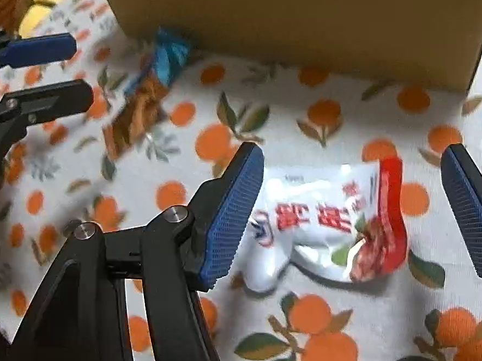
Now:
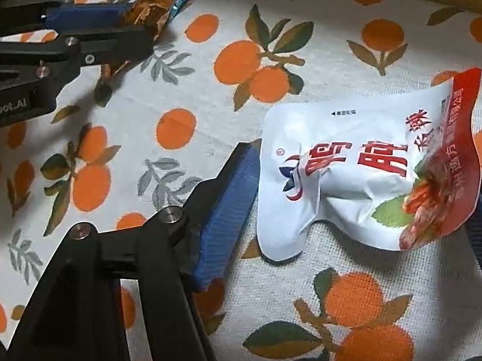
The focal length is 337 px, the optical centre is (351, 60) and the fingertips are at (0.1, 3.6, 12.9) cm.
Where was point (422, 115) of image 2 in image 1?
[355, 185]
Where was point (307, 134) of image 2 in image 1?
[267, 197]
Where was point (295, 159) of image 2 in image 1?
[263, 214]
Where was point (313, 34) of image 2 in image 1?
[270, 115]
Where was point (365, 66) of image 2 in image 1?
[310, 141]
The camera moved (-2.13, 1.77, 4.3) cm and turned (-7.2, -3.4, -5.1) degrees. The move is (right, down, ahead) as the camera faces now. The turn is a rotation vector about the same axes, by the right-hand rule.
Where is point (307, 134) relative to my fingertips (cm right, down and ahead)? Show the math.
Match in image 1: (267, 197)
Lens distortion: too large to triangulate
Depth ≈ 12.2 cm
Right of the camera ≈ -1.7 cm
Down from the camera ≈ 2.8 cm
Offset = (right, down, depth) - fingertips = (-1.7, 2.8, 12.2) - (0.1, 3.6, 12.9) = (-1.8, -0.8, -0.7) cm
Between the fingers? maybe
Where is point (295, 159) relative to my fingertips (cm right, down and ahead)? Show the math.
Match in image 1: (263, 214)
Lens distortion: too large to triangulate
Depth ≈ 11.4 cm
Right of the camera ≈ -2.0 cm
Down from the camera ≈ 3.5 cm
Offset = (right, down, depth) - fingertips = (-2.0, 3.5, 11.4) - (0.1, 3.6, 12.9) = (-2.1, -0.1, -1.5) cm
Between the fingers? maybe
